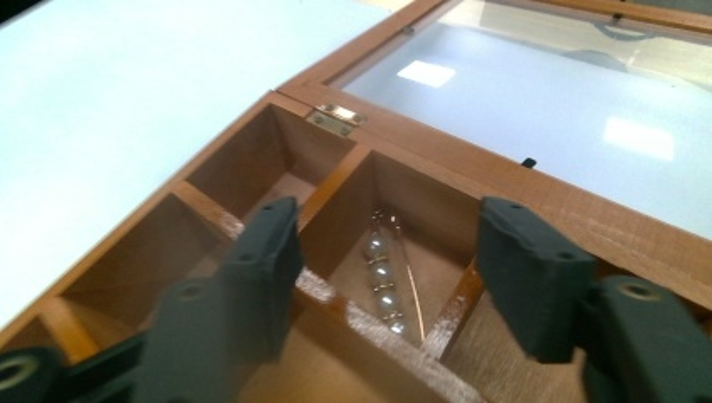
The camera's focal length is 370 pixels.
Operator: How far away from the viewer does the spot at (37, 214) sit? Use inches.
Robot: ~9.3 inches
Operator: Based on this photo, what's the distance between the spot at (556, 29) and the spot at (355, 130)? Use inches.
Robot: ~7.3 inches
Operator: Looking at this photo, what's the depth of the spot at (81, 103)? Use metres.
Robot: ~0.300 metres
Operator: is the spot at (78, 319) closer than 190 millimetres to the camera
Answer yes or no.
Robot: yes
